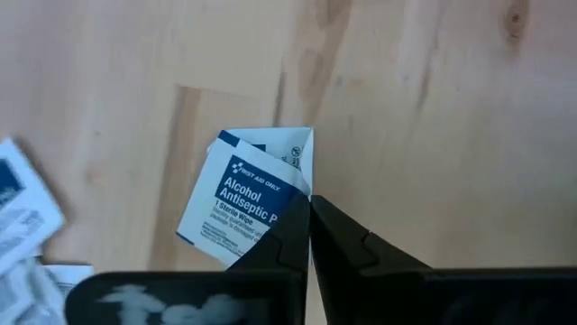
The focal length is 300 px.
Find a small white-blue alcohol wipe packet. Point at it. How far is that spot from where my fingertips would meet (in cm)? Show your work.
Where the fingertips would meet: pixel (315, 212), depth ≈ 10.9 cm
Small white-blue alcohol wipe packet: pixel (249, 184), depth ≈ 11.8 cm
Ahead = object depth − fingertip depth = 11.8 − 10.9 = 0.9 cm
Right of the fingertips ≈ -2.5 cm
Down from the fingertips ≈ -0.9 cm
Total distance = √(ahead² + right² + down²) = √(0.9² + (-2.5)² + (-0.9)²) = 2.8 cm
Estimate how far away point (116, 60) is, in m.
0.129
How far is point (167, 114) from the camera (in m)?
0.126
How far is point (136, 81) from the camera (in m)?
0.127
